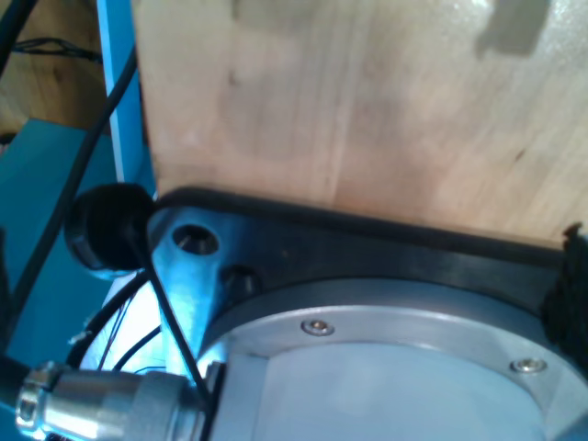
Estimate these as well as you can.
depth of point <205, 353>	0.164 m
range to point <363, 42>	0.103 m
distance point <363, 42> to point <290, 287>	0.068 m
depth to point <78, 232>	0.143 m
